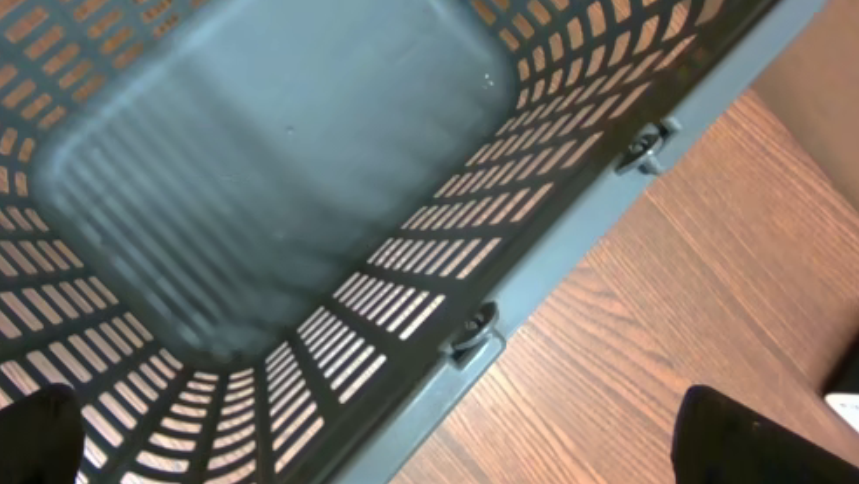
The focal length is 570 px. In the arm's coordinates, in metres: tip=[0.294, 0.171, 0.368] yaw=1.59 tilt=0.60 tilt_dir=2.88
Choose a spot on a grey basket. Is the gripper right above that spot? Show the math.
Grey basket: at (629, 145)
Spot straight below the gripper: (281, 312)
Offset right in the image ≈ 0.127 m
Offset up in the image ≈ 0.080 m
Image right, in the arm's axes = (cos(yaw), sin(yaw)) = (cos(1.59), sin(1.59)) = (-0.019, 1.000)
Image up, in the arm's axes = (-sin(yaw), cos(yaw)) = (-1.000, -0.019)
Move = offset right × image right + offset up × image up = 0.127 × (-0.019, 1.000) + 0.080 × (-1.000, -0.019) = (-0.082, 0.125) m
Goal = tip + move = (0.294, 0.171) + (-0.082, 0.125) = (0.212, 0.296) m
Distance to move = √((-0.082)² + 0.125²) = 0.149 m
Lined up (within 0.02 m)? 0.149 ≥ 0.02, so no
